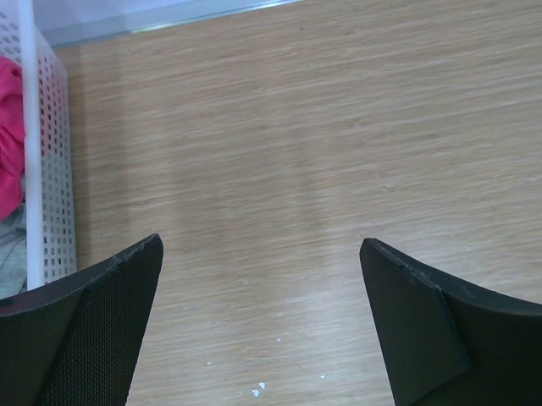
**Between the spot at 400,286 and the spot at 449,35, how much farther out is the latter? (in cm)**
By about 27.7 cm.

**Depth reading at the spot at 313,329? (in cm)**
Roughly 35.8 cm from the viewpoint.

**Say the depth of the spot at 172,270. (in cm)**
The spot at 172,270 sits about 37.4 cm away.

**From this vantage point, how far off is the spot at 400,209? (in cm)**
It's about 36.7 cm away.

**Next, the distance between the spot at 313,329 and the spot at 172,270. (in cm)**
Around 16.9 cm.

**What is the distance between the spot at 61,56 and the spot at 400,209, measured point to point? (in cm)**
Roughly 45.0 cm in a straight line.

